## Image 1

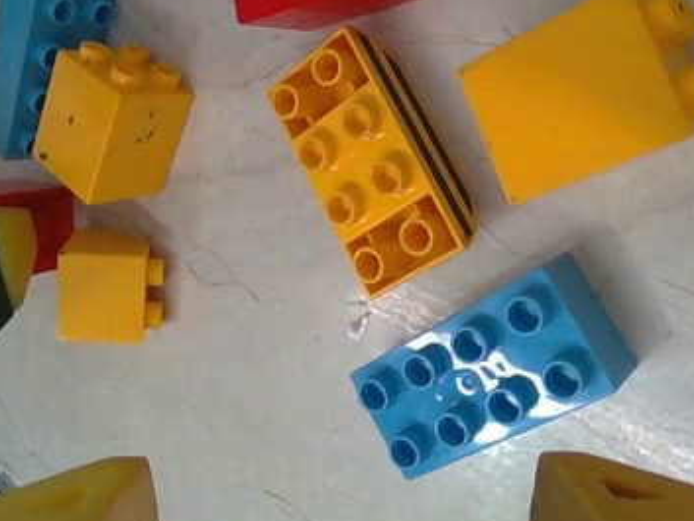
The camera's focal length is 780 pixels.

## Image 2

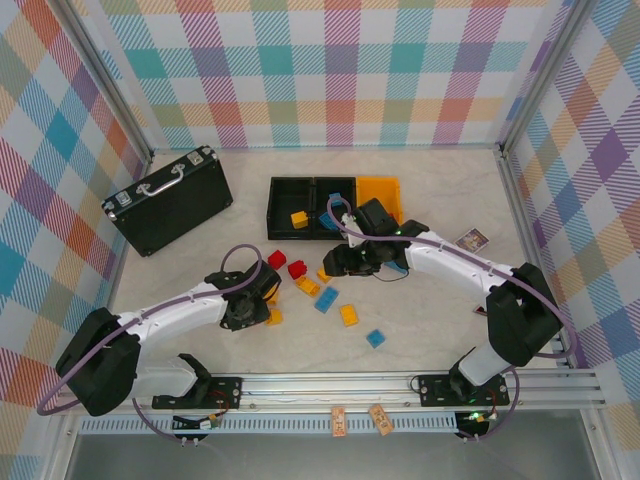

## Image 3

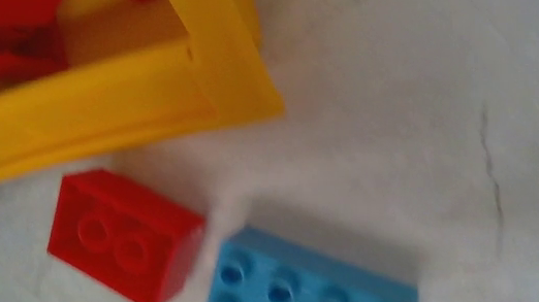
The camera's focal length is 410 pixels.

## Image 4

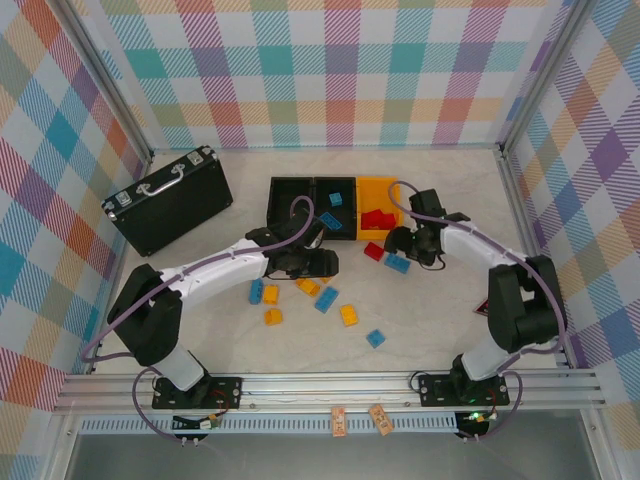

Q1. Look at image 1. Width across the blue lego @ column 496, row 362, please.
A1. 0.031 metres

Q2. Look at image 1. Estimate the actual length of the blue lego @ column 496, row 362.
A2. 0.066 metres

